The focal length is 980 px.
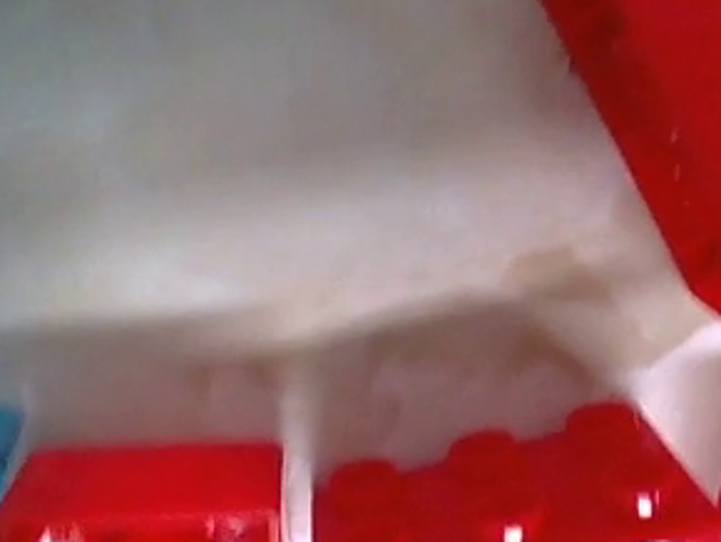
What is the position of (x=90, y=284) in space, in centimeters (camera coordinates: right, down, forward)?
(-3.3, 0.2, 12.6)

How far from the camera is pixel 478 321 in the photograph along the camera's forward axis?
0.13 meters

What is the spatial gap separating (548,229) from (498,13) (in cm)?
2.7

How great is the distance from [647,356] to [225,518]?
6.1 cm

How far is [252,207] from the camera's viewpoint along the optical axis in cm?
12.4

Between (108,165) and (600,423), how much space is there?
0.226 feet

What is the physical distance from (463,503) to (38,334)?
5.7 cm

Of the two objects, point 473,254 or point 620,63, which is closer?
point 620,63

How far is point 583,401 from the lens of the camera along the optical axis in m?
0.13

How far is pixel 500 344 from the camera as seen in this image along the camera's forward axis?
0.13m

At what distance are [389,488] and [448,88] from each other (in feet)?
0.16

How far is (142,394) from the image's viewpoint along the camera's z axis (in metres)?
0.13

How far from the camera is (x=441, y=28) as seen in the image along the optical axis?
119 mm

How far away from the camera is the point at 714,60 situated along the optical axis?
3.55 inches

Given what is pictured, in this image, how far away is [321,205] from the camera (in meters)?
0.12

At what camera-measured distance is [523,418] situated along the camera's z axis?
5.22 inches

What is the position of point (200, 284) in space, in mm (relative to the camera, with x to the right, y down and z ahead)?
(-20, 2, 126)

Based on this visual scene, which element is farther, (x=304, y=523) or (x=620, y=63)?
(x=304, y=523)

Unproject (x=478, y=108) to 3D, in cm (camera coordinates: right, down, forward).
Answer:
(1.5, -2.0, 12.2)
